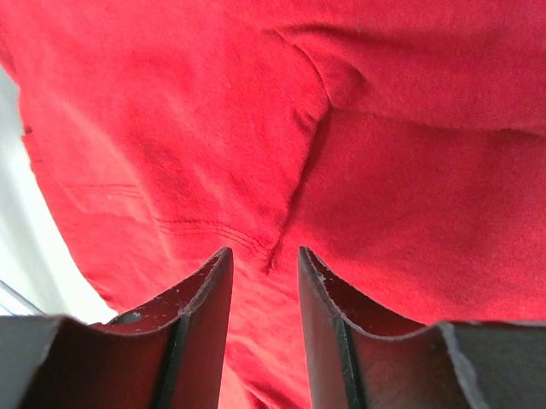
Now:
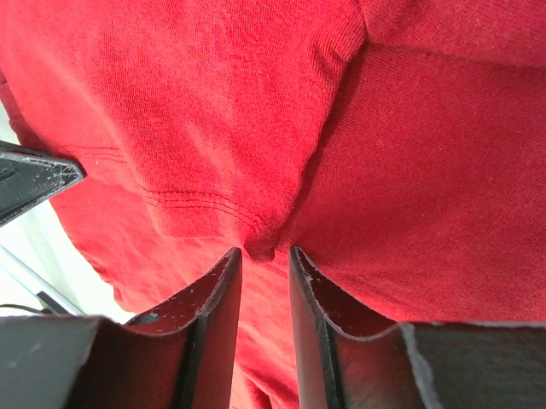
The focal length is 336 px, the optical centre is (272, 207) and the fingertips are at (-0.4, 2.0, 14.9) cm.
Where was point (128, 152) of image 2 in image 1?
[145, 190]
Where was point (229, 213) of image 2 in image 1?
[230, 238]
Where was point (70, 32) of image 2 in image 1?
[98, 95]
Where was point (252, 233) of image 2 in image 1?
[249, 253]
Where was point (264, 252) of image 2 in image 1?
[260, 269]
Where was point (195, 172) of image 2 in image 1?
[200, 204]
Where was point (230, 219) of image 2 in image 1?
[231, 243]
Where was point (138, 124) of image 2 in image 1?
[154, 167]
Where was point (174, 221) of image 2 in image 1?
[182, 246]
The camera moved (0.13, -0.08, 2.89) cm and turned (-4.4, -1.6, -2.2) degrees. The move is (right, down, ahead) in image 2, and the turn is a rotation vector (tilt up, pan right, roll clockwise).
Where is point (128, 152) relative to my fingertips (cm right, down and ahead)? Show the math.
In image 1: (145, 190)
Lens distortion: small
Corrected for the turn = (145, 190) rotated by (4.4, 1.6, 2.2) degrees = (156, 160)
Parallax in x = 156 - 128 = 28 px
Pixels from centre = 156 - 272 = -116 px
Depth = (focal length * move right - pixels from centre * move ahead) / parallax = (336 * 0.13 - (-116) * 2.89) / 28 = (43.68 - (-335.24)) / 28 = 378.92 / 28 = 13.5 cm
Right of the camera = (x - centre x) * depth / focal length = (128 - 272) * 13.5 / 336 = -5.8 cm
Down from the camera = (y - centre y) * depth / focal length = (152 - 207) * 13.5 / 336 = -2.2 cm
Offset = (right, down, depth) - fingertips = (-5.8, -2.2, 13.5) - (-0.4, 2.0, 14.9) = (-5.4, -4.2, -1.4) cm
If I closed now, would that point be between the fingertips? no
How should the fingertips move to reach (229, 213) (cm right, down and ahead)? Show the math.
In image 1: (230, 238)
Lens distortion: small
Corrected for the turn = (230, 238) rotated by (4.4, 1.6, 2.2) degrees = (239, 211)
Parallax in x = 239 - 229 = 10 px
Pixels from centre = 239 - 272 = -33 px
Depth = (focal length * move right - pixels from centre * move ahead) / parallax = (336 * 0.13 - (-33) * 2.89) / 10 = (43.68 - (-95.37)) / 10 = 139.05 / 10 = 13.9 cm
Right of the camera = (x - centre x) * depth / focal length = (229 - 272) * 13.9 / 336 = -1.8 cm
Down from the camera = (y - centre y) * depth / focal length = (213 - 207) * 13.9 / 336 = 0.2 cm
Offset = (right, down, depth) - fingertips = (-1.8, 0.2, 13.9) - (-0.4, 2.0, 14.9) = (-1.4, -1.8, -1.0) cm
If I closed now, would that point be between the fingertips? no
